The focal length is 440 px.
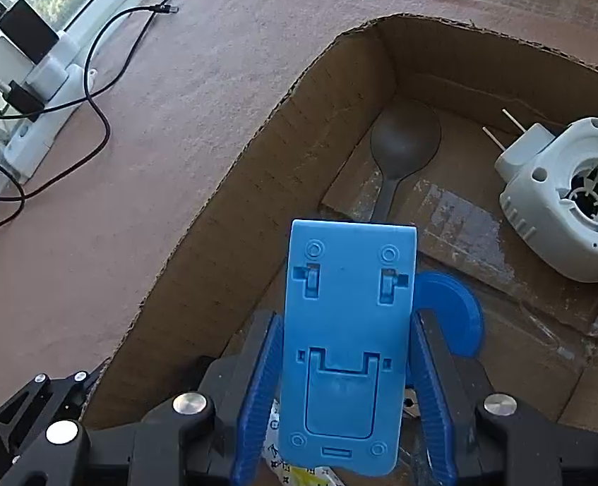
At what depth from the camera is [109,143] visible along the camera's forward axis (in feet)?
1.119

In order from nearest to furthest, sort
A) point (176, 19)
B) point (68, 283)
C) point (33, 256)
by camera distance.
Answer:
point (68, 283) < point (33, 256) < point (176, 19)

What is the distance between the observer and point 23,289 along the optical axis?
327 mm

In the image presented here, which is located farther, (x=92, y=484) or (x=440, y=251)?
(x=440, y=251)

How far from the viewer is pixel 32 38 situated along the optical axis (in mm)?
344

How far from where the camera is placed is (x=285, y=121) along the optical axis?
194mm

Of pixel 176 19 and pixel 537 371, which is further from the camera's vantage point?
pixel 176 19

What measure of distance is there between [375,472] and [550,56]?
16.6cm

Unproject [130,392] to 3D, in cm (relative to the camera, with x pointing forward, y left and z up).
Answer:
(19.0, 8.2, -7.2)

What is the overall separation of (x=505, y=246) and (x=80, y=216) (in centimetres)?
30.5

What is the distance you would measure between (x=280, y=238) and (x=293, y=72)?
0.129m

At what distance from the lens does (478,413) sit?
0.245ft

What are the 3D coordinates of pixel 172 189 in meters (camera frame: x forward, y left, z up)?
(0.287, 0.086, 0.035)

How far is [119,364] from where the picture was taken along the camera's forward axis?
18.1 cm

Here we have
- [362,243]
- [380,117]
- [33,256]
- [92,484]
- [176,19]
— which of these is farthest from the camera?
[176,19]

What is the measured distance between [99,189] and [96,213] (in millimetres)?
22

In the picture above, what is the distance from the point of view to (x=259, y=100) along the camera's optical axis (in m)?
0.284

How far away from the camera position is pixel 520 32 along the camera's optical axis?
222mm

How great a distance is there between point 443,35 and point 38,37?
0.391 meters

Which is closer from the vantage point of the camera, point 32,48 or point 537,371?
point 537,371

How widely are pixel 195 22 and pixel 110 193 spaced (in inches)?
6.95

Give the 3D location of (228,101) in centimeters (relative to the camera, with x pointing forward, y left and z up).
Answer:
(29.7, 5.2, 10.0)

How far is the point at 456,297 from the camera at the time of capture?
0.173m
